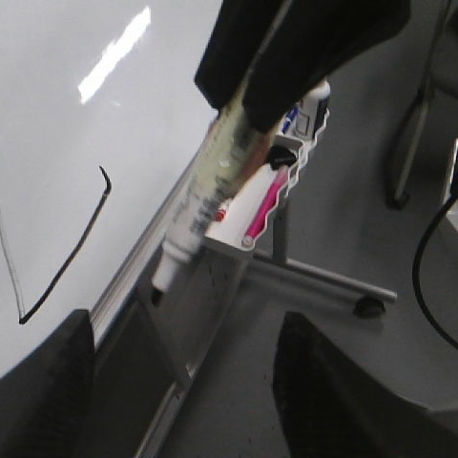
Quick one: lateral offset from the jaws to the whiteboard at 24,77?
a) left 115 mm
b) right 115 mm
a)
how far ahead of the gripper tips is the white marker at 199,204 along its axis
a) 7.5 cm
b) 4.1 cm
a)
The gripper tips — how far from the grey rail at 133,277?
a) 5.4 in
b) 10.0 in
b)
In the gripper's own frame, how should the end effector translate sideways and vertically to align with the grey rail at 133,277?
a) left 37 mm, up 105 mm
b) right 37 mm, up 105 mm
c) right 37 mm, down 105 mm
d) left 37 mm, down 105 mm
d)
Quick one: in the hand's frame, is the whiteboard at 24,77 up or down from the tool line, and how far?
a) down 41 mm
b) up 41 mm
b)
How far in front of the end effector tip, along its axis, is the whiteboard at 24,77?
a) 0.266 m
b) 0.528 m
a)
